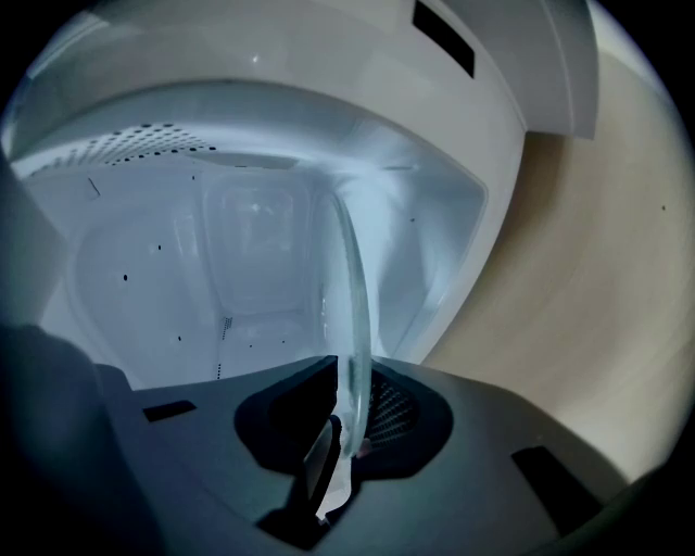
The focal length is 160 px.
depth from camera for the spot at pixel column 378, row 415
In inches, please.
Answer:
roughly 3.1 in
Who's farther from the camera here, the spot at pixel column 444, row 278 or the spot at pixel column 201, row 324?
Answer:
the spot at pixel column 201, row 324
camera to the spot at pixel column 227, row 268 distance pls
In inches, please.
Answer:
roughly 10.1 in
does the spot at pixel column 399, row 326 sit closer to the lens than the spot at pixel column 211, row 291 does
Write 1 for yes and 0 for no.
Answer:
1
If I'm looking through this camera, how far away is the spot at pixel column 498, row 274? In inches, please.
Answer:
roughly 3.1 in
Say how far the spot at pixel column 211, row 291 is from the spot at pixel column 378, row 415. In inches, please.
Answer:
roughly 12.5 in
